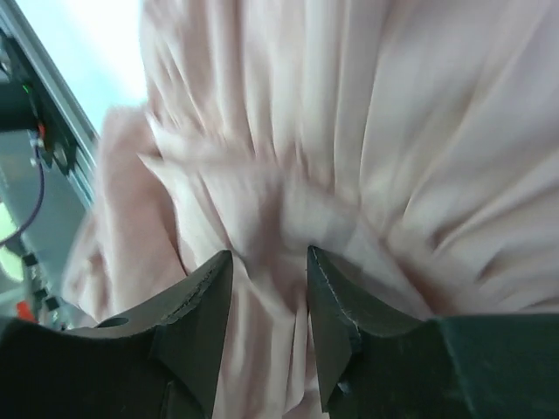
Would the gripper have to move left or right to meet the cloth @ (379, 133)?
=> right
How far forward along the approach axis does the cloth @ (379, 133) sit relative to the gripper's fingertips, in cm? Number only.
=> 1.4
